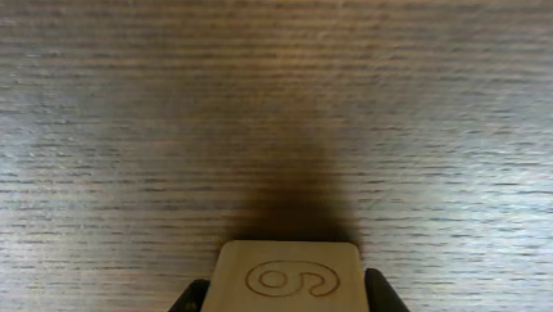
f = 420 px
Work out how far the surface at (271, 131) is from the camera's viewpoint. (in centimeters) About 8.3 centimeters.
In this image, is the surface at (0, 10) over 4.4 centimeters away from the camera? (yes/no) yes
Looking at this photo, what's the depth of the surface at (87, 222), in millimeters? It's 94 millimeters away.
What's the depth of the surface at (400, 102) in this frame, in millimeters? The depth is 80 millimeters.
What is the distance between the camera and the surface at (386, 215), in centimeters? Estimated at 9.2 centimeters.
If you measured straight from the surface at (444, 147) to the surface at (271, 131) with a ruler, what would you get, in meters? Roughly 0.035 meters.
